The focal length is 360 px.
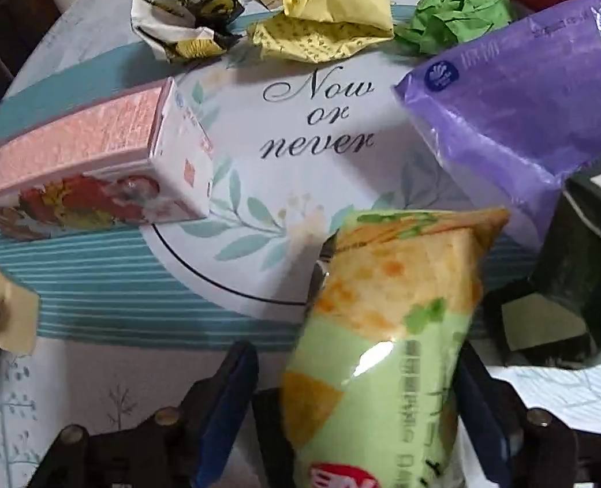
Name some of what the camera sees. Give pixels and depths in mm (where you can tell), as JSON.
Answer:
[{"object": "snack bag", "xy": [380, 376], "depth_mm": 72}, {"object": "flat packet", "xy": [276, 434]}]

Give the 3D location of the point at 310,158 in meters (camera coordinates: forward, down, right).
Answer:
(0.157, -0.039, 0.004)

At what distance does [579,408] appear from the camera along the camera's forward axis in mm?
95

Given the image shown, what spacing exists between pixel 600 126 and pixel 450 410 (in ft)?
0.38

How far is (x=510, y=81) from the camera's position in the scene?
3.88 inches

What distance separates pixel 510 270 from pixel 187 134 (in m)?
0.14

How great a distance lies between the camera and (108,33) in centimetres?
25.5

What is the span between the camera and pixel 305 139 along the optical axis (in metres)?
0.16

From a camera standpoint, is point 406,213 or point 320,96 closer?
point 406,213

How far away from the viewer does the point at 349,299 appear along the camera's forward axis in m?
0.08

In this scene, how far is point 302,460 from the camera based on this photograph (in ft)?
0.24

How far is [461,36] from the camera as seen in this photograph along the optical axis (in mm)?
143

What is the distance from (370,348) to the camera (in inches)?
2.88

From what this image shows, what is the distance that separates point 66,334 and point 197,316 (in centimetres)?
7.8

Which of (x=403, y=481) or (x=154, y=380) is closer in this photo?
(x=403, y=481)

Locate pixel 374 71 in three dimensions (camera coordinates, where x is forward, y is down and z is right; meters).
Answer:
(0.175, -0.096, 0.038)

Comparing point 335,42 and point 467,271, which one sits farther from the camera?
point 335,42

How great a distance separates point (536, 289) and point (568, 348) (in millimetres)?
20
